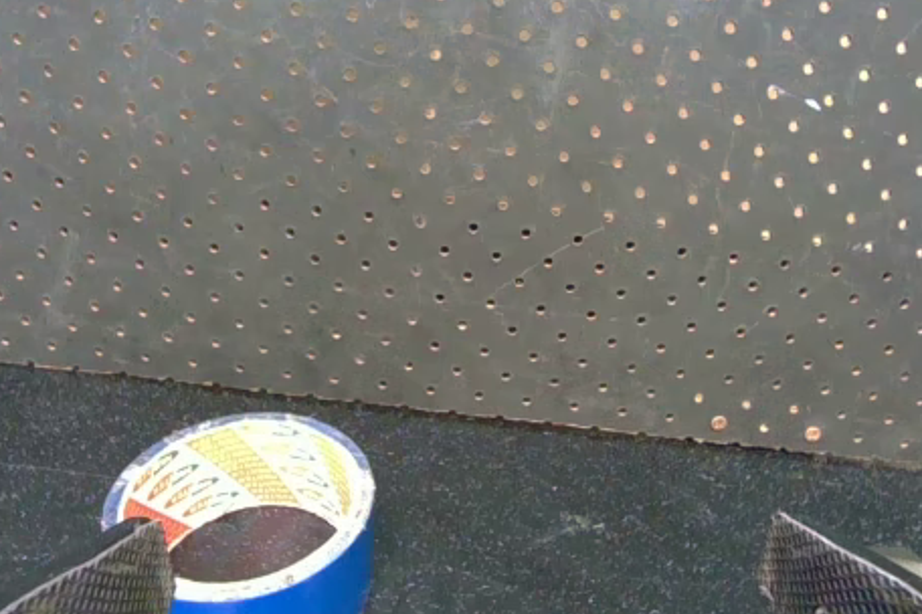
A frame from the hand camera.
In this photo, the way the pegboard at <684, 194> must go, left or right, to reach the tape roll at <253, 485> is left.
Vertical direction in the photo, the pegboard at <684, 194> to the tape roll at <253, 485>: down.
